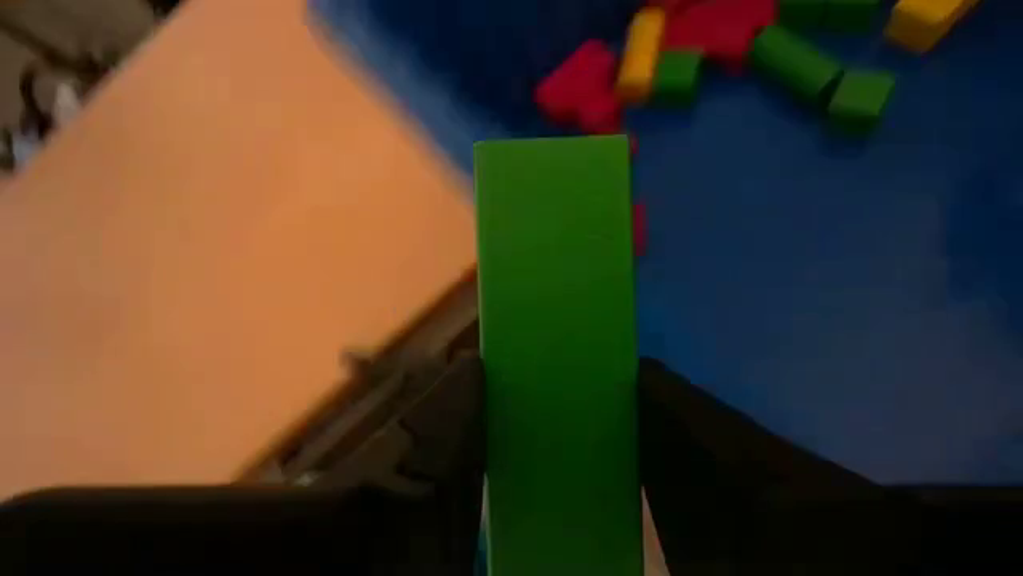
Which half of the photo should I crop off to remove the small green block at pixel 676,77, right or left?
right
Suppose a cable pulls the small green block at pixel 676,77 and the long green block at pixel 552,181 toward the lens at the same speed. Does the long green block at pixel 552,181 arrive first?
yes
